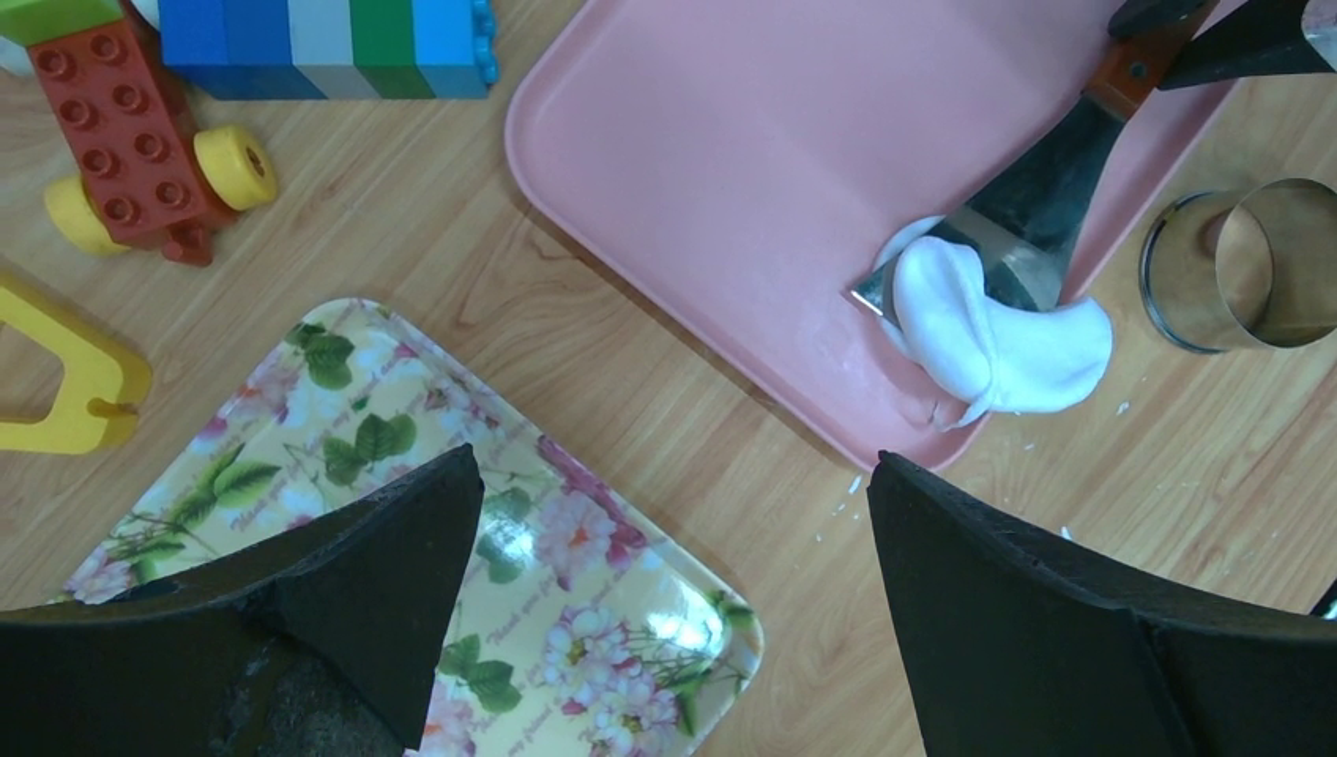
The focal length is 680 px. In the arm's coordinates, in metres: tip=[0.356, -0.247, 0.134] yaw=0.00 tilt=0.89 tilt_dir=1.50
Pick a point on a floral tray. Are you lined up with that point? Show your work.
Floral tray: at (601, 655)
Spot straight below the gripper: (649, 426)
Gap right in the picture ≈ -0.017 m
Gap up in the picture ≈ -0.091 m
Picture right, in the arm's axes = (cos(yaw), sin(yaw)) = (cos(0.00), sin(0.00)) = (1.000, 0.000)
Picture up, in the arm's axes = (-sin(yaw), cos(yaw)) = (0.000, 1.000)
Move = gap right × picture right + gap up × picture up = -0.017 × (1.000, 0.000) + (-0.091) × (0.000, 1.000) = (-0.017, -0.091) m
New position = tip + move = (0.356, -0.247) + (-0.017, -0.091) = (0.339, -0.338) m
Distance to move = √((-0.017)² + (-0.091)²) = 0.093 m
Lined up (within 0.02 m)? 0.093 ≥ 0.02, so no
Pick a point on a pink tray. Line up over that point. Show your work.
Pink tray: at (740, 133)
Spot straight below the gripper: (649, 426)
Gap right in the picture ≈ 0.034 m
Gap up in the picture ≈ 0.115 m
Picture right, in the arm's axes = (cos(yaw), sin(yaw)) = (cos(0.00), sin(0.00)) = (1.000, 0.000)
Picture up, in the arm's axes = (-sin(yaw), cos(yaw)) = (0.000, 1.000)
Move = gap right × picture right + gap up × picture up = 0.034 × (1.000, 0.000) + 0.115 × (0.000, 1.000) = (0.034, 0.115) m
New position = tip + move = (0.356, -0.247) + (0.034, 0.115) = (0.390, -0.132) m
Distance to move = √(0.034² + 0.115²) = 0.120 m
Lined up to begin with (within 0.02 m)? 0.120 ≥ 0.02, so no
